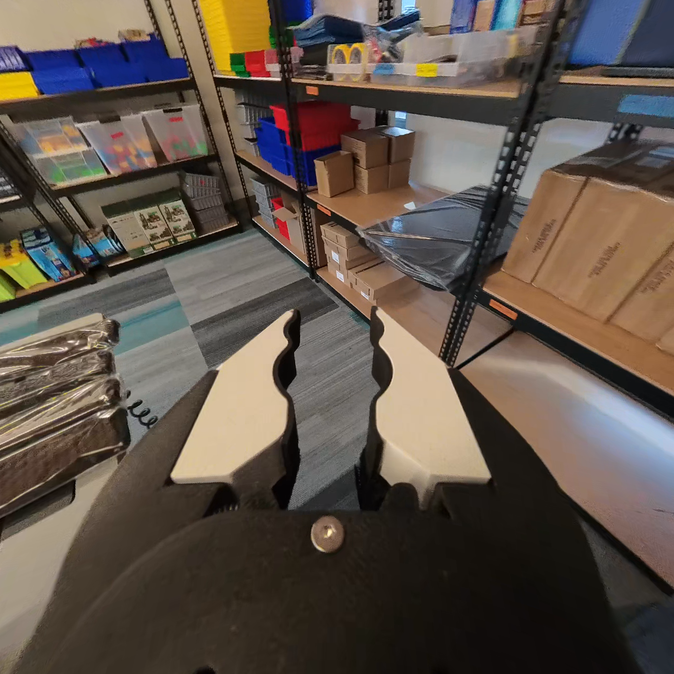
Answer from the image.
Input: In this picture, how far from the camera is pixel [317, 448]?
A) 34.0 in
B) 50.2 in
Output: B)
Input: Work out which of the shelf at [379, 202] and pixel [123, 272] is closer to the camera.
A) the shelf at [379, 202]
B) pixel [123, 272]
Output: A)
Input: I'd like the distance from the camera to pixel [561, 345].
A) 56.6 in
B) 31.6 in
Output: B)
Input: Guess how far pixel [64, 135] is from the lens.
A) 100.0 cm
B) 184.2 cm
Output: B)
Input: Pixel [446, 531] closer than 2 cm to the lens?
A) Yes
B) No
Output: B)
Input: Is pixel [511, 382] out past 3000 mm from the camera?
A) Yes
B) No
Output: B)
